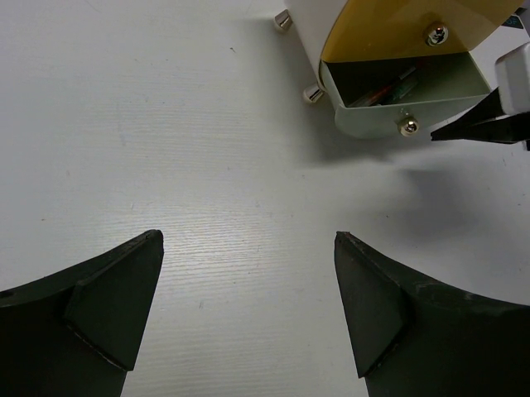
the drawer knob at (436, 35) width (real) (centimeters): 2.2
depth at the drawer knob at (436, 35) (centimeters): 32.3
